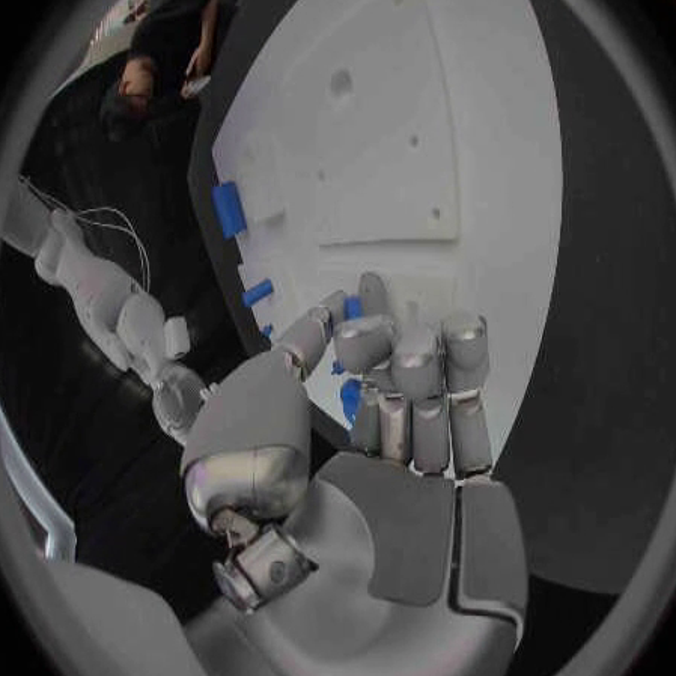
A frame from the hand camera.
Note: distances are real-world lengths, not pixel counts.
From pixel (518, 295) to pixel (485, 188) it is 1.8 inches.
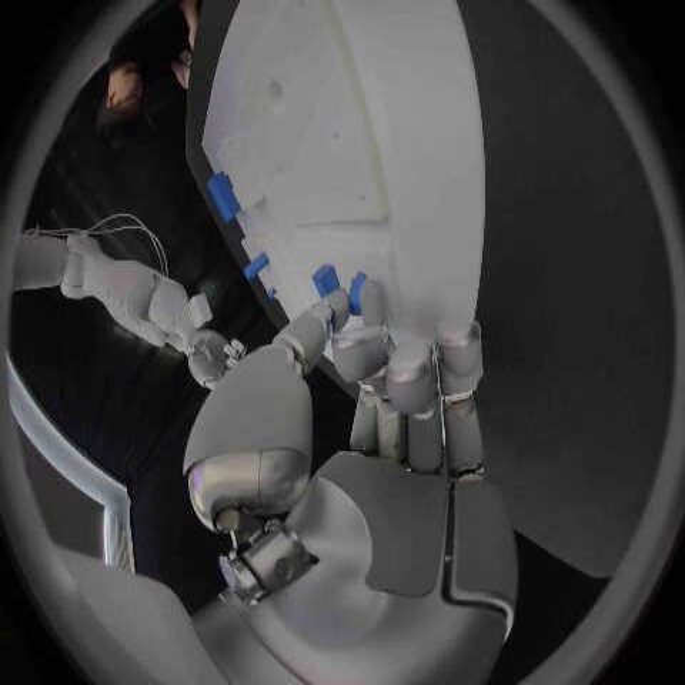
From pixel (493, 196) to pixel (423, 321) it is 3.3 inches.
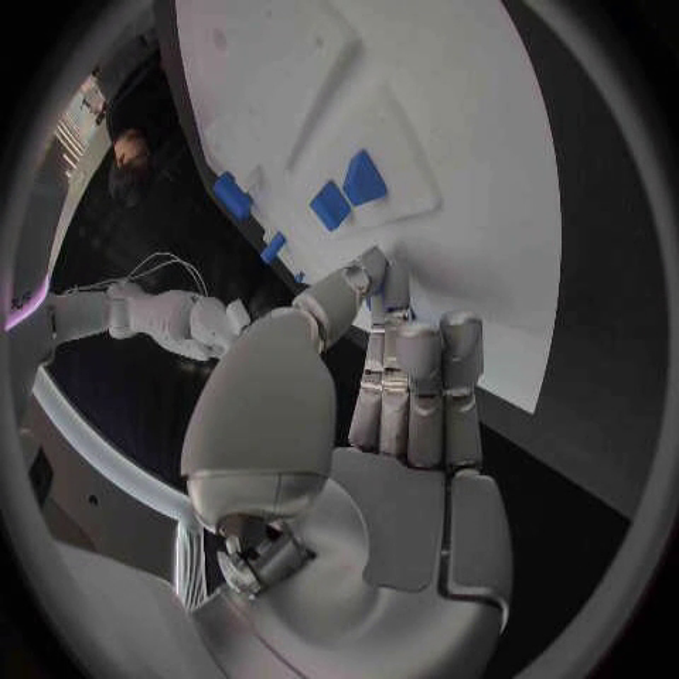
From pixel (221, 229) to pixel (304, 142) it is 25.1 inches.
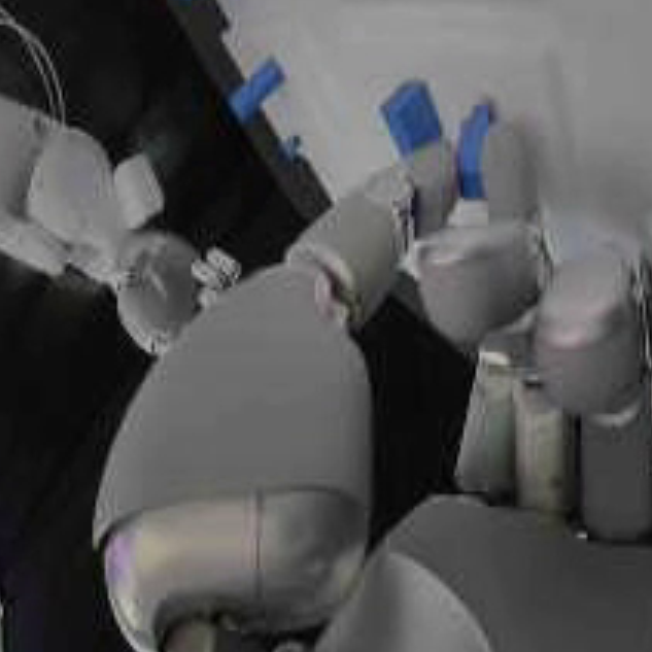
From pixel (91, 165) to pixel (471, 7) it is 14.6 inches.
